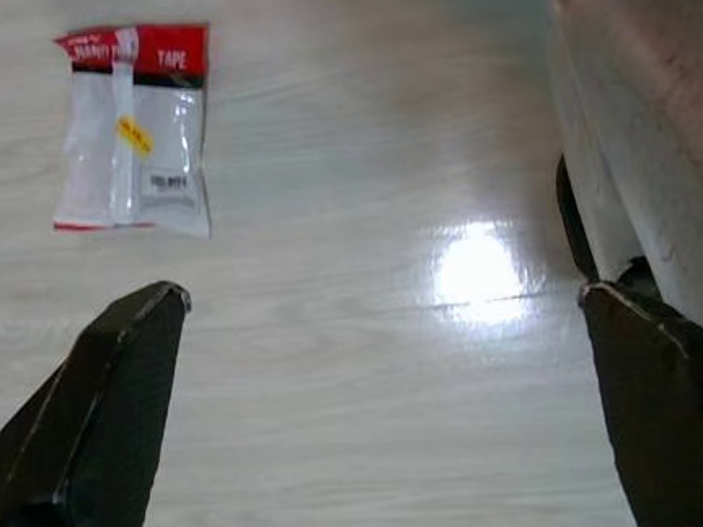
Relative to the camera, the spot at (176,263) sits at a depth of 54.8 cm.
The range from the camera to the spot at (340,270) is 53.0 cm.
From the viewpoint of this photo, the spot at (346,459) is 57.7 cm away.
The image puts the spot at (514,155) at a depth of 48.9 cm.
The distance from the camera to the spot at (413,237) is 51.6 cm.
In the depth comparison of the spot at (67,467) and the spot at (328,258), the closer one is the spot at (67,467).
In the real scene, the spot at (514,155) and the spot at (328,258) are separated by 16.2 cm, point to point.
